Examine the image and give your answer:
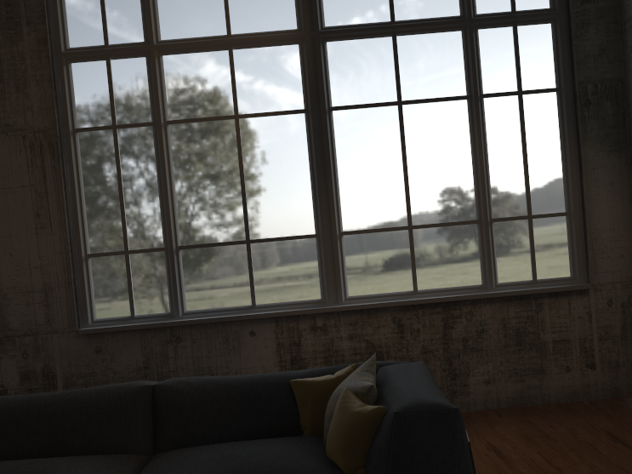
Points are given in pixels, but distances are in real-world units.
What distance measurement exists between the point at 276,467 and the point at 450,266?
3.54 meters

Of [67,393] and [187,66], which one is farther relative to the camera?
[187,66]

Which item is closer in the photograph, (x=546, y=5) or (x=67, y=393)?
(x=67, y=393)

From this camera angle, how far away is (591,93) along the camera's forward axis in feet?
20.5

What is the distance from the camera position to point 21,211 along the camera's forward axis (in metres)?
6.22

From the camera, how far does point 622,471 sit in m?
4.33

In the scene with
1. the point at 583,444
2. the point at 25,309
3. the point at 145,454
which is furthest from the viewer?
the point at 25,309

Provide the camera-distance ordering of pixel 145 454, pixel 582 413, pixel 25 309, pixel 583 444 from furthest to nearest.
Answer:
pixel 25 309, pixel 582 413, pixel 583 444, pixel 145 454

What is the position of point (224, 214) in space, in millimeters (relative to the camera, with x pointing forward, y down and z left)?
(6295, -182, 762)

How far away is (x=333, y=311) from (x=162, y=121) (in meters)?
2.10

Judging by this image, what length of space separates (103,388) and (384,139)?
3.35 m

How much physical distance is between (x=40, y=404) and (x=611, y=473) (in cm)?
320

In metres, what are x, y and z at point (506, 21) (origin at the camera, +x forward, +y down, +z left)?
(6.30, -1.78, -1.58)

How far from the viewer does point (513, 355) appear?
621cm

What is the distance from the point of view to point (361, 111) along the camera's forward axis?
631cm

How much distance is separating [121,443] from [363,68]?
3.82 metres

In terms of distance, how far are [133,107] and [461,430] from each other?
4.43 meters

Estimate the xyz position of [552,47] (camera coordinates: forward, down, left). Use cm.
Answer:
(632, -158, -197)

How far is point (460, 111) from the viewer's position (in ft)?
20.7

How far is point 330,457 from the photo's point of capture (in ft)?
10.2

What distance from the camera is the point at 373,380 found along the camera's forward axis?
11.2 feet

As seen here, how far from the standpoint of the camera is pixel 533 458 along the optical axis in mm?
4748
